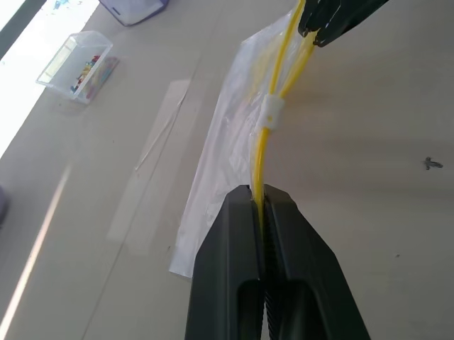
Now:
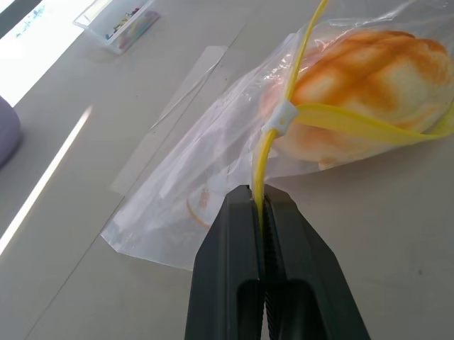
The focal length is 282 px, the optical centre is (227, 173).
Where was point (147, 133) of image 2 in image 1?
[131, 176]
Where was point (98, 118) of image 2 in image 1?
[81, 170]
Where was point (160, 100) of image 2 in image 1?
[138, 142]
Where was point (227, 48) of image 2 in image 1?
[190, 80]
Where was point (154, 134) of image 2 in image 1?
[138, 176]
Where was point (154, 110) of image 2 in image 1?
[134, 153]
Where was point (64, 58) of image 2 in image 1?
[33, 116]
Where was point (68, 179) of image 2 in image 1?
[63, 237]
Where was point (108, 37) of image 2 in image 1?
[73, 88]
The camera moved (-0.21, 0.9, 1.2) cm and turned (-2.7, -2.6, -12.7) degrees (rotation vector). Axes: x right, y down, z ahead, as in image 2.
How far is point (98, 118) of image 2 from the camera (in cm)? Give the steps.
Match in image 1: (81, 170)
Lens distortion: small
Corrected for the turn = (81, 170) rotated by (2.7, 2.6, 12.7) degrees = (102, 127)
Shift in y = 127 - 118 = 9 px, too small to triangulate
Estimated depth ≈ 32.7 cm
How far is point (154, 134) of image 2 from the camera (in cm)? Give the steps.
Match in image 1: (138, 176)
Lens distortion: small
Corrected for the turn = (138, 176) rotated by (2.7, 2.6, 12.7) degrees = (155, 145)
Shift in y = 145 - 134 = 11 px
Pixels from centre = 145 - 173 = -28 px
Depth = (focal length * move down - pixels from centre * move ahead) / shift = (282 * 0.9 - (-28) * 1.2) / 11 = (253.8 - (-33.6)) / 11 = 287.4 / 11 = 26.1 cm
